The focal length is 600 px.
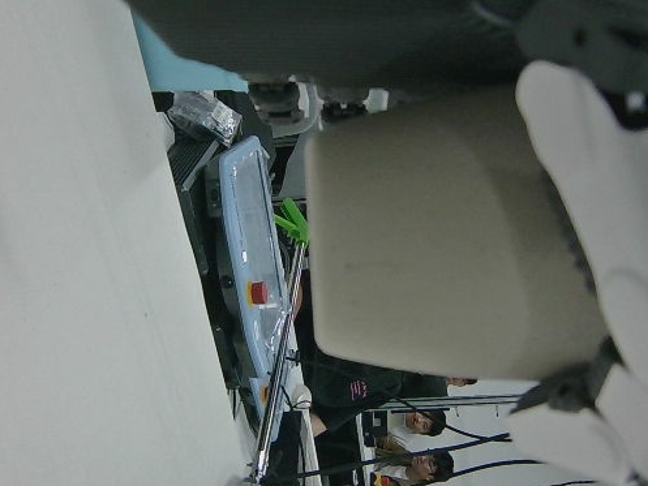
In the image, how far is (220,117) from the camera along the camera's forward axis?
82.6 centimetres

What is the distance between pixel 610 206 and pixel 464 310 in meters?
0.04

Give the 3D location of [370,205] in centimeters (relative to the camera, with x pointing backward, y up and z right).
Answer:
(-11.7, 0.7, 0.9)

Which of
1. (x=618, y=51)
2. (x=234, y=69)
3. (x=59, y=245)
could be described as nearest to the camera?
(x=618, y=51)

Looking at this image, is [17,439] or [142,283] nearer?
[17,439]

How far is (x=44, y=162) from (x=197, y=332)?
0.28 meters

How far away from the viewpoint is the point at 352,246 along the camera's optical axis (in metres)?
0.12

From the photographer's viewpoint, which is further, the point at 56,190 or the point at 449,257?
the point at 56,190

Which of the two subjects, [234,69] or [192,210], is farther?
[192,210]

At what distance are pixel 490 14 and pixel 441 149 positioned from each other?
1.42 inches

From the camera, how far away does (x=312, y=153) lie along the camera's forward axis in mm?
125

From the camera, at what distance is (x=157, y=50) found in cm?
53.8

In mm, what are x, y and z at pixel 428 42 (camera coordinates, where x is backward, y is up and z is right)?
(-88, 30, 15)

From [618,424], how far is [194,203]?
24.99 inches

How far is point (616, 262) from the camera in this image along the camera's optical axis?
0.266 ft

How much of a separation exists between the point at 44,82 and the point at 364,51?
1.177 feet

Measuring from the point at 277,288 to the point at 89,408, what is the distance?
1.711ft

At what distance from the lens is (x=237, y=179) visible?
766 millimetres

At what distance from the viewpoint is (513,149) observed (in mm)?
107

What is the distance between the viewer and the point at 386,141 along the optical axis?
118mm

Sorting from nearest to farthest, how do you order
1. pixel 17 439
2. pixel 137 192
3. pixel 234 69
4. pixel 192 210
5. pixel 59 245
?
pixel 234 69 → pixel 17 439 → pixel 59 245 → pixel 137 192 → pixel 192 210

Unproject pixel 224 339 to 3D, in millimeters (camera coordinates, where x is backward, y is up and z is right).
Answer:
(-766, -122, -125)

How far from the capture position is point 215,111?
0.82m
